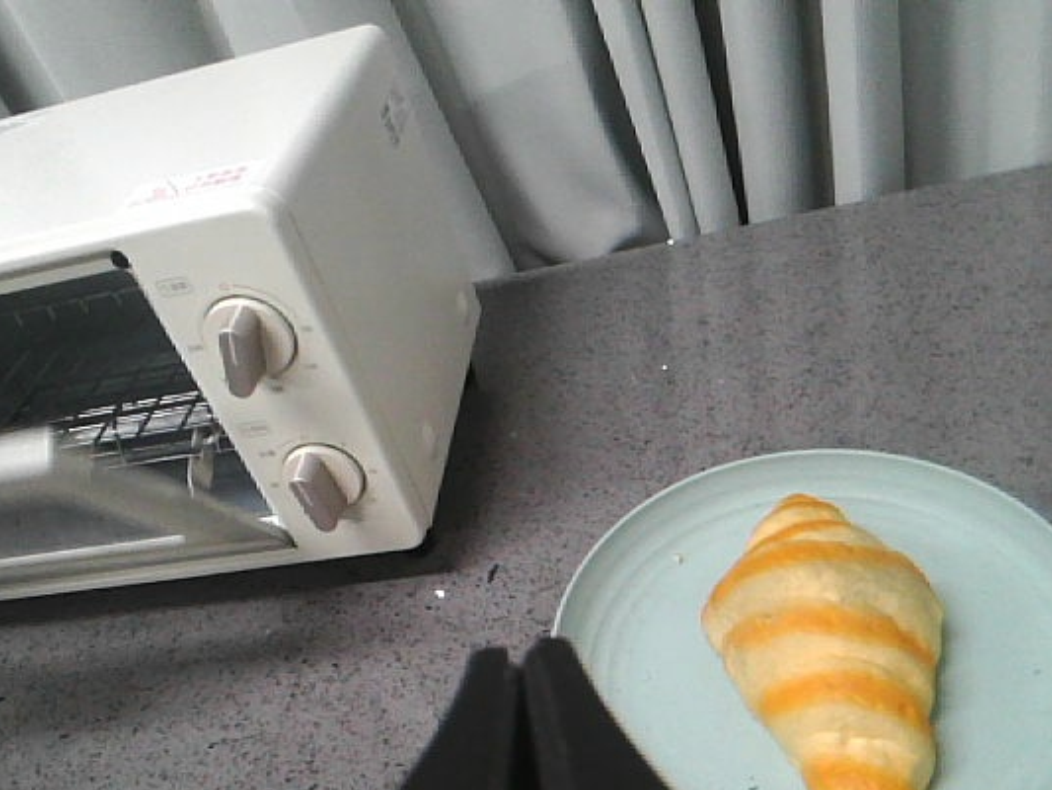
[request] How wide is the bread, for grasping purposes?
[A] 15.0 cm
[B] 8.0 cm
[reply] [B] 8.0 cm
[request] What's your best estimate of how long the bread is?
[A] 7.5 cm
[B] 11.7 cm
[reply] [B] 11.7 cm
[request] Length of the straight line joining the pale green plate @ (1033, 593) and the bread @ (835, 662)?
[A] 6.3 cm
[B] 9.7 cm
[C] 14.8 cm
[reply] [B] 9.7 cm
